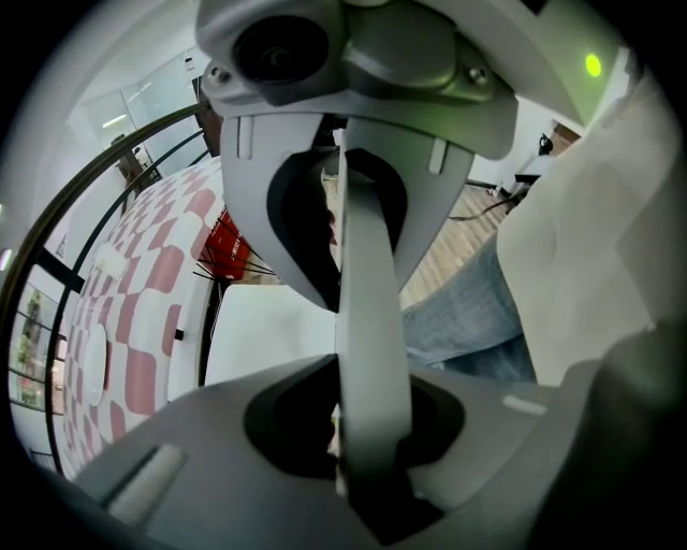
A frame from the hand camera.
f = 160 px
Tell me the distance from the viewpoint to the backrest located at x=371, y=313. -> 6 cm
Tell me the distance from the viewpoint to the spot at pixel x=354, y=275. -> 6 cm
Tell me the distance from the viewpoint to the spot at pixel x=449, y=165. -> 4 cm
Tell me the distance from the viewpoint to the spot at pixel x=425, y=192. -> 5 cm
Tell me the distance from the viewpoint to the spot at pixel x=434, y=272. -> 103 cm
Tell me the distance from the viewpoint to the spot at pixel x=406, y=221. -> 6 cm
